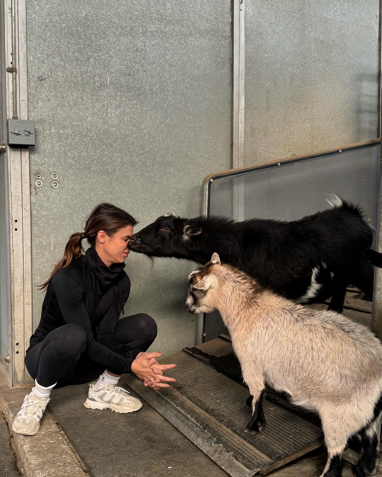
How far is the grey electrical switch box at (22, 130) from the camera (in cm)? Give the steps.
Edges: (7, 132), (34, 132)
Actual size ≈ 20.2 cm
Size in pixels = 34 − 7 = 27 px
Focal length ≈ 420 px
Depth = focal length × actual size / size in pixels = 420 × 20.2 / 27 = 314.2 cm
